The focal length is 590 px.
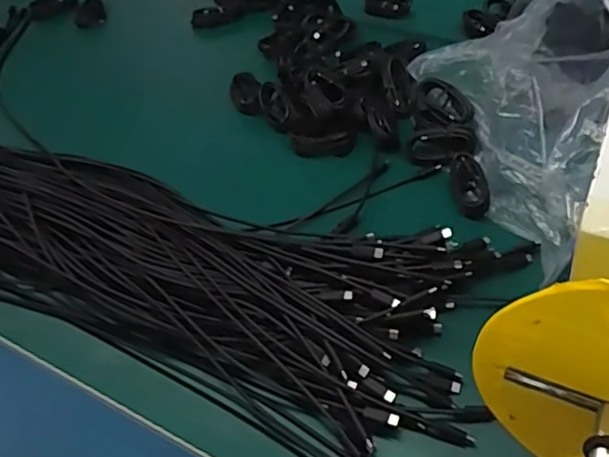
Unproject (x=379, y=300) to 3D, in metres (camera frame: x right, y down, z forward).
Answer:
(0.064, 0.059, 0.493)

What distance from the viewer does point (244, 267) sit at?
0.531m

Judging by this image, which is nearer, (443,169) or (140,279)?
(140,279)

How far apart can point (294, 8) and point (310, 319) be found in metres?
0.560

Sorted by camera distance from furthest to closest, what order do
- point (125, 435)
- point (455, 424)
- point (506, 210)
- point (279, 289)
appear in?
point (125, 435), point (506, 210), point (279, 289), point (455, 424)

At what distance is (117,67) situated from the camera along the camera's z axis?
951mm

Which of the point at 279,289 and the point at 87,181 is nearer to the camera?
the point at 279,289

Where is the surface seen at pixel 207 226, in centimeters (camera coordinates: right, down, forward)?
(-8.7, -0.4, 57.8)

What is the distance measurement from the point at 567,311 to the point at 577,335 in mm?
16

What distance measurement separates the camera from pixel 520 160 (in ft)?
1.812

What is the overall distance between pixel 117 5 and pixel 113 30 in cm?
5.2

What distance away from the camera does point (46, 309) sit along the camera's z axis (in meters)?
0.594

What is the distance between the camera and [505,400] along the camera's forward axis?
0.331 metres

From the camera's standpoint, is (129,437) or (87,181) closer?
(87,181)

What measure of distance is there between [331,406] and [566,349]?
9.59 inches

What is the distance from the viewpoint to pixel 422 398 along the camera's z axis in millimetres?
469

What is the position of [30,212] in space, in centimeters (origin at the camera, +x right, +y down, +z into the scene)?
(-25.3, -1.8, 60.8)

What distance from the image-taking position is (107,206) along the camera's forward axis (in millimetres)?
627

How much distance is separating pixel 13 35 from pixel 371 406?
0.805 m

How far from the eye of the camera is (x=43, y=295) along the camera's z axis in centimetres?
62.2

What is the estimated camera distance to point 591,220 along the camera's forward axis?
269mm

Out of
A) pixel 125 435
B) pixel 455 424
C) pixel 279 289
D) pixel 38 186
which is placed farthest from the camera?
pixel 125 435

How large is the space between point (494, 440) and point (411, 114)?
1.250 ft
